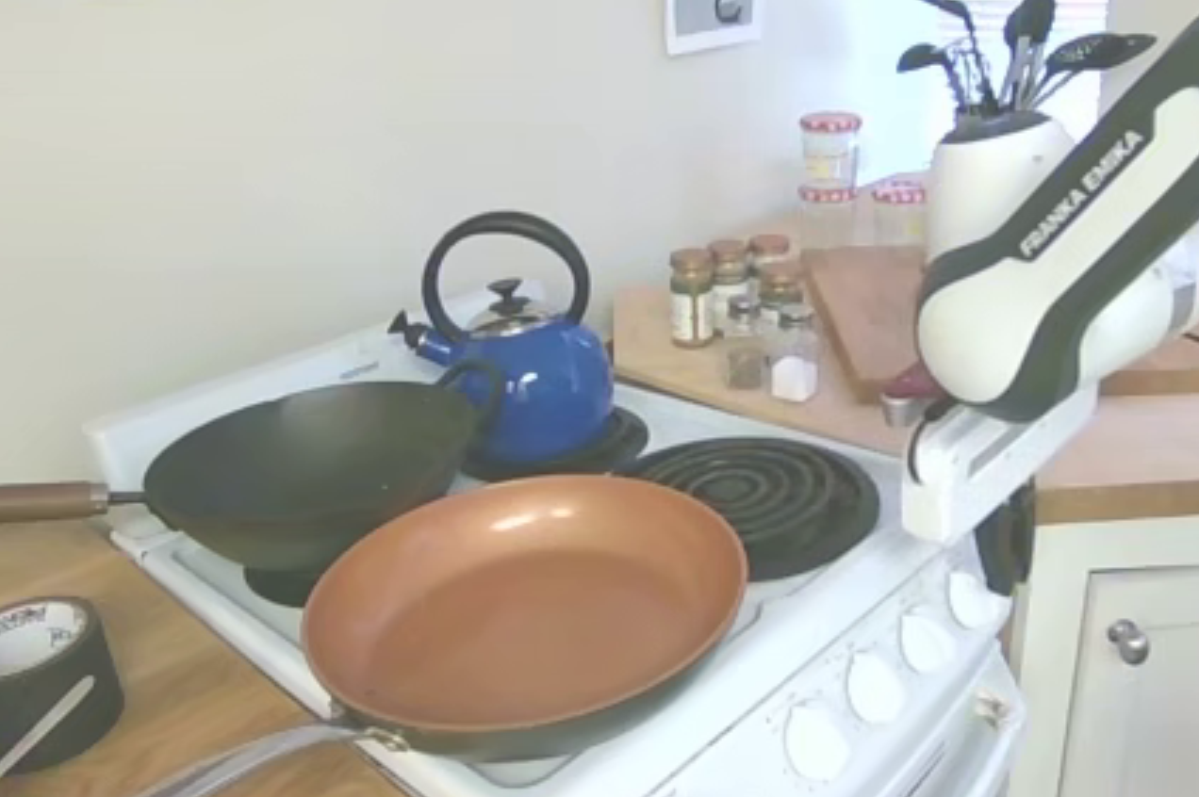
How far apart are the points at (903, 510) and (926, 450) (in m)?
0.051
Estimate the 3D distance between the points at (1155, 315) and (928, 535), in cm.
20.6
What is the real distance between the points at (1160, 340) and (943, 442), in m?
0.144
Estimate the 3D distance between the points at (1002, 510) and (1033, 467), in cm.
3.6
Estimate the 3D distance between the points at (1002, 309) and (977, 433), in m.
0.170
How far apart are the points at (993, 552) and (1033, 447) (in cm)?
8.7
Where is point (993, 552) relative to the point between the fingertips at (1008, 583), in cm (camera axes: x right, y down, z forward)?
-1.8, -2.6, -2.2
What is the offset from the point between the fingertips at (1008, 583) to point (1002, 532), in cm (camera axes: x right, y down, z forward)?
-1.9, -4.3, -4.1
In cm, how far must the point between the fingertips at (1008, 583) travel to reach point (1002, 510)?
8.6
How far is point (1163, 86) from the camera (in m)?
0.462
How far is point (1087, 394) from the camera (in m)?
0.794
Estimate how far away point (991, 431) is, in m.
0.712
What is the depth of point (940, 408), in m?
0.696
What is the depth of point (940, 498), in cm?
69.6
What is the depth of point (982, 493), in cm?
72.2
